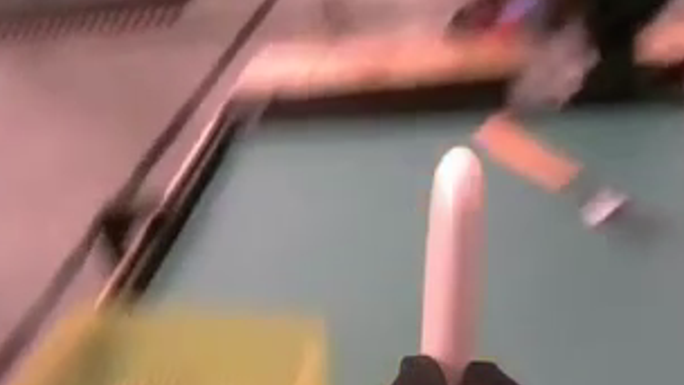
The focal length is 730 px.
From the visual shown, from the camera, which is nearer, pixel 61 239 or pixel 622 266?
pixel 622 266

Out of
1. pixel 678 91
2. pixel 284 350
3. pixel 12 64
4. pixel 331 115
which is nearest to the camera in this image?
pixel 284 350

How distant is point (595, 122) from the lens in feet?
2.031

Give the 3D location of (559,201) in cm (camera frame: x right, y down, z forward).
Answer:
(16.7, 0.7, 55.1)

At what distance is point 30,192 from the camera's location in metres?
2.602

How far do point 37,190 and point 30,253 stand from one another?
364 mm

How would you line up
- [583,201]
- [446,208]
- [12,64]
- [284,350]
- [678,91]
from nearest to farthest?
[446,208]
[284,350]
[583,201]
[678,91]
[12,64]

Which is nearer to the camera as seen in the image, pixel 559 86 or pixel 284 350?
pixel 284 350

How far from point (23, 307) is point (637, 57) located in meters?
1.917

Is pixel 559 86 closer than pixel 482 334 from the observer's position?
No

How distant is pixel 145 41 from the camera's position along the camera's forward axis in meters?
3.401

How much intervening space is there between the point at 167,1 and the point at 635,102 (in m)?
3.390

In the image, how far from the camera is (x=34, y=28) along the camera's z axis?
3.845m

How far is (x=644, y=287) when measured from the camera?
1.527ft

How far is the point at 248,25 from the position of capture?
3287 mm

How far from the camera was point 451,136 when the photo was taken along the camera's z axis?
654mm

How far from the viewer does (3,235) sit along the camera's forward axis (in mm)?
2421

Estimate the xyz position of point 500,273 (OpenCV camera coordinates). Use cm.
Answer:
(11.2, 5.7, 50.6)

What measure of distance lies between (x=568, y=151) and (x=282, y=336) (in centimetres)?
30.2

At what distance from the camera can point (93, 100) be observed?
305.1cm

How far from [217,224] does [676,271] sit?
36.8cm

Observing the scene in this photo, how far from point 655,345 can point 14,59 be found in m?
3.658

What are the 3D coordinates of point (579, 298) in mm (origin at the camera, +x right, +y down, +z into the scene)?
(158, 70, 470)
